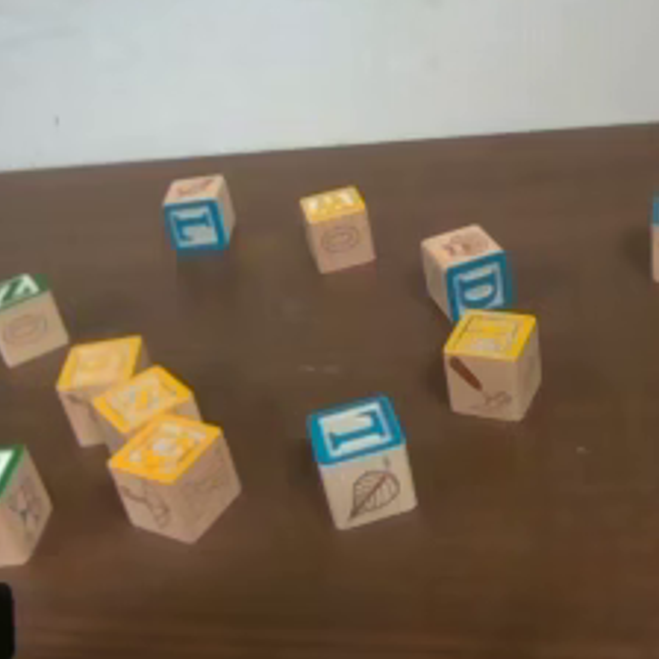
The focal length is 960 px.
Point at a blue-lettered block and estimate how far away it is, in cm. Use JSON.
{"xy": [201, 216], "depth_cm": 53.1}
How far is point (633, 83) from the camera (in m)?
0.614
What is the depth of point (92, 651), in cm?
30.6
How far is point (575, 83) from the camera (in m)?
0.617
